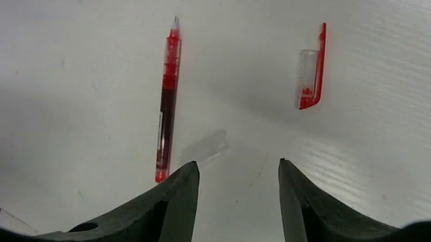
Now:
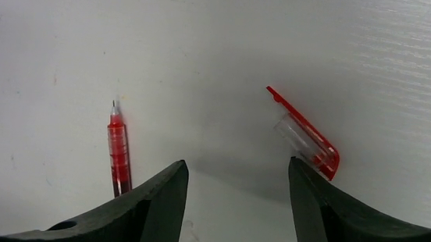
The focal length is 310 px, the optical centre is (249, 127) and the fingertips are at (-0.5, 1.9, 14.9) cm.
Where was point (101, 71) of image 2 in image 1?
out of view
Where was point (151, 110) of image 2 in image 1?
[207, 30]
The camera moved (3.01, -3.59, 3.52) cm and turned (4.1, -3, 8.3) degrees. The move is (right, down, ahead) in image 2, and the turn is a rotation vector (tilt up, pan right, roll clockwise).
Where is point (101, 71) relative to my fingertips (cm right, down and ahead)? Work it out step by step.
Match in image 1: out of view, so can't triangulate
Estimated depth ≈ 17.6 cm
Right of the camera = (x - centre x) × depth / focal length = (101 - 249) × 17.6 / 310 = -8.4 cm
Down from the camera = (y - centre y) × depth / focal length = (71 - 127) × 17.6 / 310 = -3.2 cm
From the fingertips = (right, down, depth) - fingertips = (-8.4, -3.2, 17.6) - (-0.5, 1.9, 14.9) = (-7.9, -5.1, 2.7) cm
Would the fingertips close on that exact spot? no
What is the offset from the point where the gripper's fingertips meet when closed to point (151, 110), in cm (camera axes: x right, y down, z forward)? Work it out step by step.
Match in image 1: (207, 30)
Lens distortion: small
Without the rotation = (207, 30) rotated by (-4.1, 3, -8.3) degrees = (212, 60)
Disparity in x = 212 - 151 = 61 px
Pixels from centre = 212 - 249 = -37 px
Depth = (focal length × move right - pixels from centre × move ahead) / disparity = (310 × 3.01 - (-37) × 3.52) / 61 = (933.1 - (-130.24)) / 61 = 1063.34 / 61 = 17.4 cm
Right of the camera = (x - centre x) × depth / focal length = (151 - 249) × 17.4 / 310 = -5.5 cm
Down from the camera = (y - centre y) × depth / focal length = (110 - 127) × 17.4 / 310 = -1.0 cm
From the fingertips = (right, down, depth) - fingertips = (-5.5, -1.0, 17.4) - (-0.5, 1.9, 14.9) = (-5.0, -2.9, 2.5) cm
Would the fingertips close on that exact spot? no
